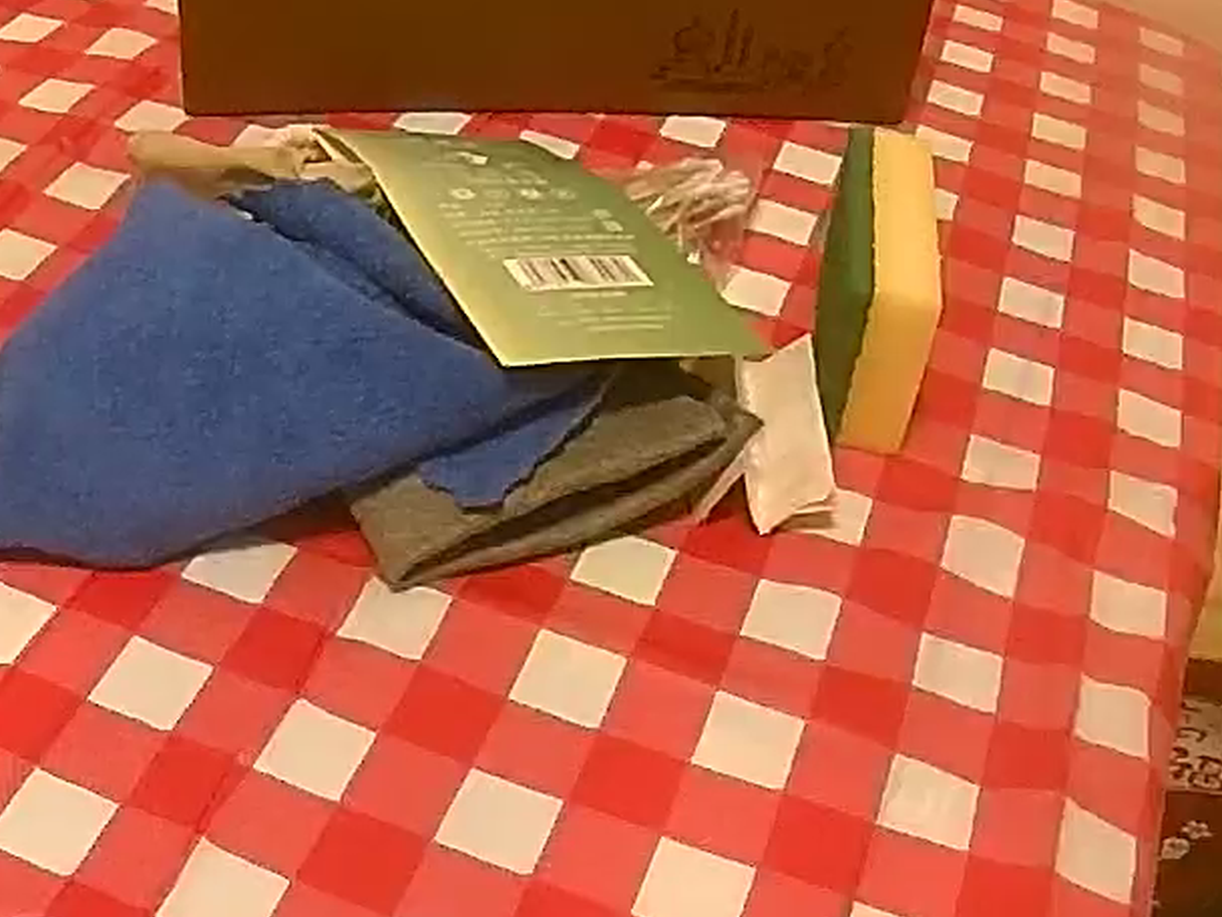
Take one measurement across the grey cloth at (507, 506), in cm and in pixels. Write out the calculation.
Real size ≈ 12.4 cm
Endpoints: (380, 568), (729, 400)
Size in pixels = √((729 - 380)² + (568 - 400)²) = 387 px
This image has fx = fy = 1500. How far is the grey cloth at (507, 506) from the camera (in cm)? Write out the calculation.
Depth = focal length × real size / size in pixels = 1500 × 12.4 / 387 = 48.1 cm
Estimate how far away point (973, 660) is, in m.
0.449
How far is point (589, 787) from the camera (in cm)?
41.0
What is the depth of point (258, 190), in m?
0.494
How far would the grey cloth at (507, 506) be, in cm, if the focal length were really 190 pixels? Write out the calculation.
Depth = focal length × real size / size in pixels = 190 × 12.4 / 387 = 6.1 cm
